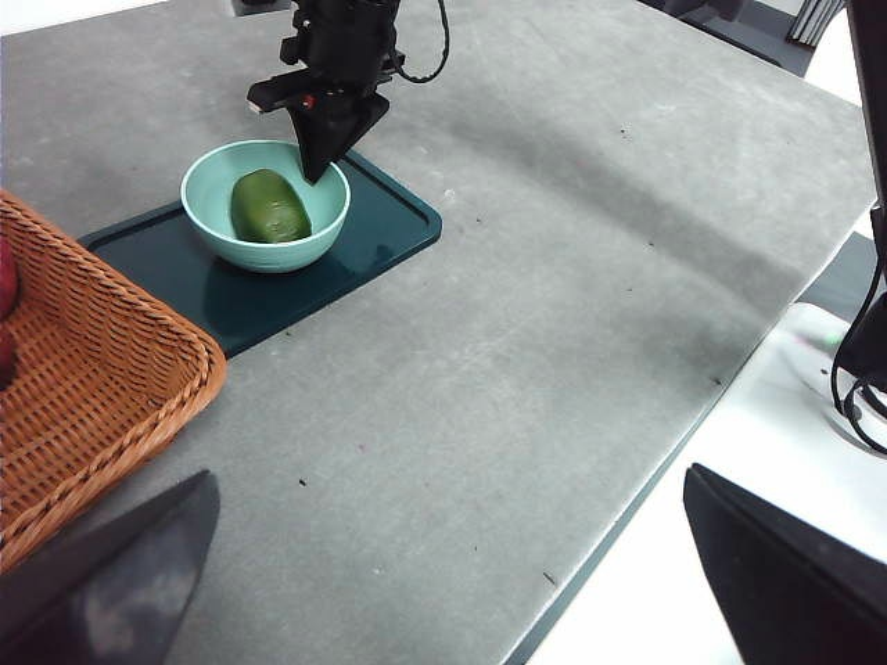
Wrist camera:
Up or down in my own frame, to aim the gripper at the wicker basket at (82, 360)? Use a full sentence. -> To aim directly at the wicker basket at (82, 360), the end effector must shift, in its own frame, down.
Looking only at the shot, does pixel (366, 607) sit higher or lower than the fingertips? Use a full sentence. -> In the shot, pixel (366, 607) appears lower than the fingertips.
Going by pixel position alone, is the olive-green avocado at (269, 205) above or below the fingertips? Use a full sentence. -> In the picture, the olive-green avocado at (269, 205) is above the fingertips.
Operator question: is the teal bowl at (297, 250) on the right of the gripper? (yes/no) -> No
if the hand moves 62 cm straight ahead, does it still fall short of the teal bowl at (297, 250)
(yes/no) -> No
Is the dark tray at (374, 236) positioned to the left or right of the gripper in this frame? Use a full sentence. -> To line up with the dark tray at (374, 236), the gripper must shift left.
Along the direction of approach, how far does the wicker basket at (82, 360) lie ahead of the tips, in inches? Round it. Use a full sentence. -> Only counting the approach direction, the wicker basket at (82, 360) is forward of the fingertip plane by 11 in.
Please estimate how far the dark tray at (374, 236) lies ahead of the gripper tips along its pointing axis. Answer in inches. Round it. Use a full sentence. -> In the gripper's forward direction, the gap from the tips to the dark tray at (374, 236) measures 17 in.
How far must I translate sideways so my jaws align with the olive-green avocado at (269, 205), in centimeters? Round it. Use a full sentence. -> The left/right displacement of the olive-green avocado at (269, 205) relative to the tool tip is 14 cm left.
